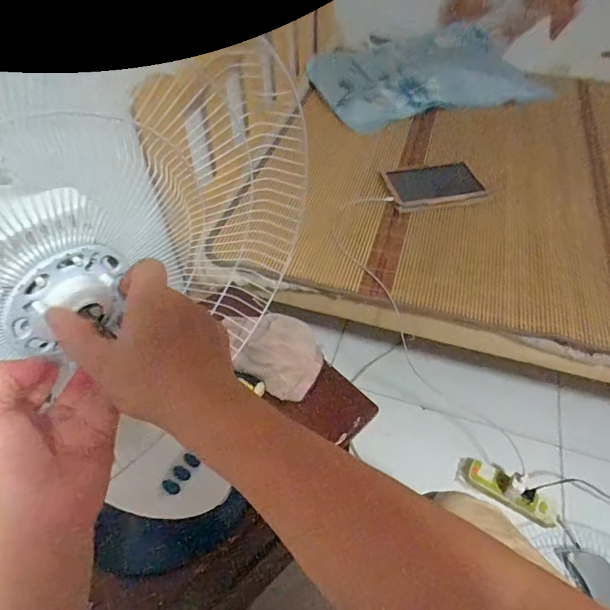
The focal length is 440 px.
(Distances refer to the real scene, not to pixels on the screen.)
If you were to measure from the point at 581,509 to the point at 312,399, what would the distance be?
706 mm

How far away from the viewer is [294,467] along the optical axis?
269 millimetres

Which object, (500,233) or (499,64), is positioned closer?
(500,233)

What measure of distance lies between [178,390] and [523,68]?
5.249ft

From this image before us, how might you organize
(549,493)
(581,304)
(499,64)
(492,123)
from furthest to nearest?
(499,64) > (492,123) > (549,493) > (581,304)

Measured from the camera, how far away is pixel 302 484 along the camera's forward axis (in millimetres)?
266

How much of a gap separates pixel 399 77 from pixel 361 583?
4.487ft

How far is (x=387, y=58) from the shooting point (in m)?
1.34

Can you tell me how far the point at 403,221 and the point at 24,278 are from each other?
869mm

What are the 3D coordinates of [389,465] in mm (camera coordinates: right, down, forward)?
(221, 419, 1152)

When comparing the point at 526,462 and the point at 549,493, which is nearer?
the point at 549,493

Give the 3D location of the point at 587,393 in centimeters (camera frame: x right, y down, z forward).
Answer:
(67.8, 21.2, 105.5)

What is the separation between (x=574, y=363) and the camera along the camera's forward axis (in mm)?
827

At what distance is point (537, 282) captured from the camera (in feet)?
2.84

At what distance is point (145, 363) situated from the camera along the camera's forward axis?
268mm

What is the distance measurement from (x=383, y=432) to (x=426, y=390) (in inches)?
6.55

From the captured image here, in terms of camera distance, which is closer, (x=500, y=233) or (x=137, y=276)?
(x=137, y=276)

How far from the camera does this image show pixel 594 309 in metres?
0.80

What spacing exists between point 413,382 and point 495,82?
100.7cm

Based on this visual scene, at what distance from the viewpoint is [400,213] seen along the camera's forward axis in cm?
104.4

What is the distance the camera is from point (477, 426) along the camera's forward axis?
1048 millimetres

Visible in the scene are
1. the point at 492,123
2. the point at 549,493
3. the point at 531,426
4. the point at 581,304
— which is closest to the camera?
the point at 581,304

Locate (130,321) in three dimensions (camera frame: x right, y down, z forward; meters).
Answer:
(-0.108, 0.010, 0.272)
